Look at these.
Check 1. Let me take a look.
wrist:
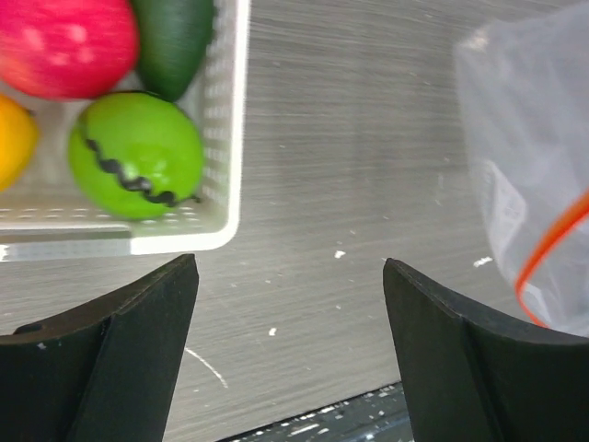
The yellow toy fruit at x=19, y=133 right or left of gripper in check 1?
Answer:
left
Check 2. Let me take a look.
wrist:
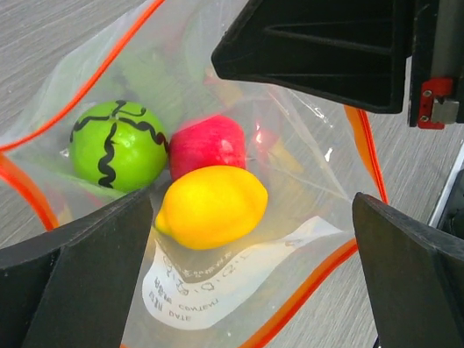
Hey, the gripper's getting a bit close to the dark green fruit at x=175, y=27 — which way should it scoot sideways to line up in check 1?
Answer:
left
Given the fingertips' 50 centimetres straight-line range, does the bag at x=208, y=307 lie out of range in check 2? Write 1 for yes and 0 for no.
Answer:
0
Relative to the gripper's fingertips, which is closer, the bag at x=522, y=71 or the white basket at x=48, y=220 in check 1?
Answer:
white basket
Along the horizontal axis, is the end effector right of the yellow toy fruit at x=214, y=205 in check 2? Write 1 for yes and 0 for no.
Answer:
1
